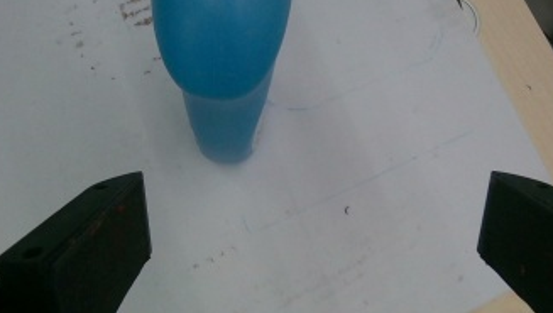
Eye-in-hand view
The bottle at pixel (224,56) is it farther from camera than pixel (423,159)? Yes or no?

No

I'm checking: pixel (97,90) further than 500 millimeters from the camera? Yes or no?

No

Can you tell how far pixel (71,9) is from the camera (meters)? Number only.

0.298

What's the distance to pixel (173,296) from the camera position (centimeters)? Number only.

26.0

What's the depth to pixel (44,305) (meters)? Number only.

0.060

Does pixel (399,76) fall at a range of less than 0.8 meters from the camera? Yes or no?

Yes

